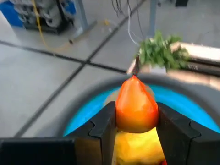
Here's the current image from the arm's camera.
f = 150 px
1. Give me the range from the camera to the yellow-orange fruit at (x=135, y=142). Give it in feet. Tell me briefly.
It's roughly 0.6 feet from the lens.
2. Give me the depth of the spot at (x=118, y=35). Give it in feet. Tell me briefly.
Estimated at 8.2 feet.
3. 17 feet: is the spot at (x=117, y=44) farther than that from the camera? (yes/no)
no
